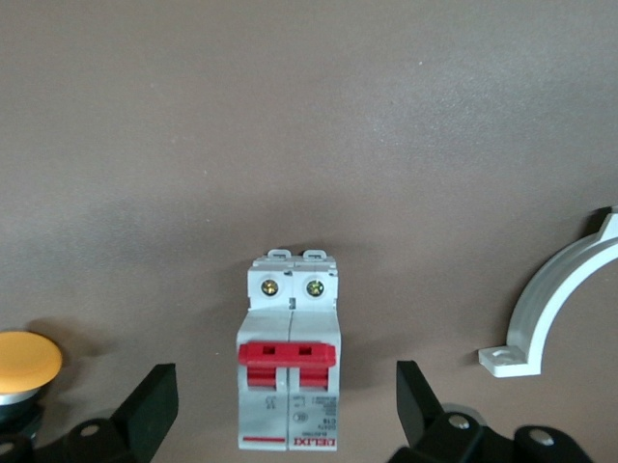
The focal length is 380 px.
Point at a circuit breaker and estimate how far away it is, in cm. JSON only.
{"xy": [288, 341], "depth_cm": 12.4}
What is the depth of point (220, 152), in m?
0.180
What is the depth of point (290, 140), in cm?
17.9
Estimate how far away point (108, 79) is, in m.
0.176
